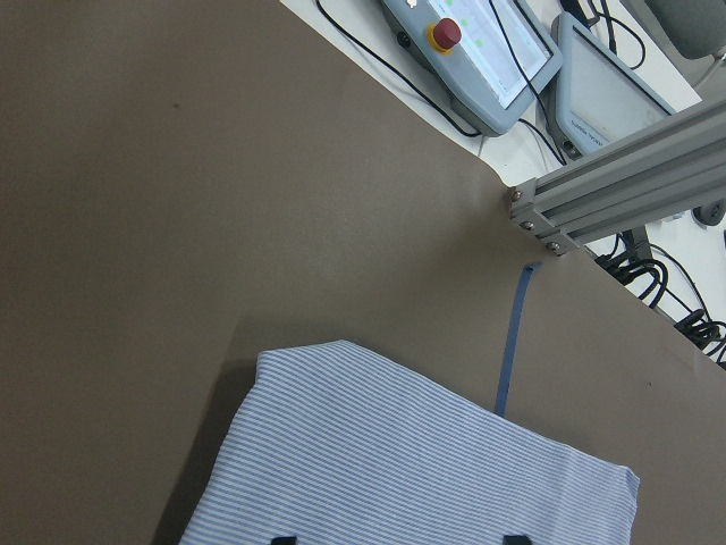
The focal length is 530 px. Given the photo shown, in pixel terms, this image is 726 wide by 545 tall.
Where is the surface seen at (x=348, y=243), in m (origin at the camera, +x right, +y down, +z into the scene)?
(-0.009, -0.020, 0.331)

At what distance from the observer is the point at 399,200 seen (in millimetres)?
366

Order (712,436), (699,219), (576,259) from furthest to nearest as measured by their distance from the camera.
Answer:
(699,219) → (712,436) → (576,259)

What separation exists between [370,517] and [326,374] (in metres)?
0.081

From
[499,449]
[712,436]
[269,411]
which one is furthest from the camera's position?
[712,436]

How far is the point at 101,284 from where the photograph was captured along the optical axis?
0.243 meters

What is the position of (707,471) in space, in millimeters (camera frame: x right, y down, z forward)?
(336, 192, 513)

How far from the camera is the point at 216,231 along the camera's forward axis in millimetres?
283

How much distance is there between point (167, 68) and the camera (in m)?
0.291

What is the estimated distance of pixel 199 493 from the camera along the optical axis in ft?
0.800

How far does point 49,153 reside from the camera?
245mm

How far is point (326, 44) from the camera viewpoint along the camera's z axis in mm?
364

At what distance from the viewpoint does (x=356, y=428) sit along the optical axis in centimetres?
29.7

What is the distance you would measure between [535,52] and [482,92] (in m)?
0.146

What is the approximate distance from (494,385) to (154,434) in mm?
229

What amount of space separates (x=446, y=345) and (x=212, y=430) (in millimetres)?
166

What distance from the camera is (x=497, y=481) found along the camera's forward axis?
346 mm

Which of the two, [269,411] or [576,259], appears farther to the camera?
[576,259]

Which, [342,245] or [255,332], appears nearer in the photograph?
[255,332]

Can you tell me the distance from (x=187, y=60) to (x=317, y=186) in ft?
0.333

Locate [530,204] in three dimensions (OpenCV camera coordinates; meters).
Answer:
(0.130, -0.055, 0.411)

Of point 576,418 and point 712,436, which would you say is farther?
point 712,436

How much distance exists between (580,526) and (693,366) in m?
0.270
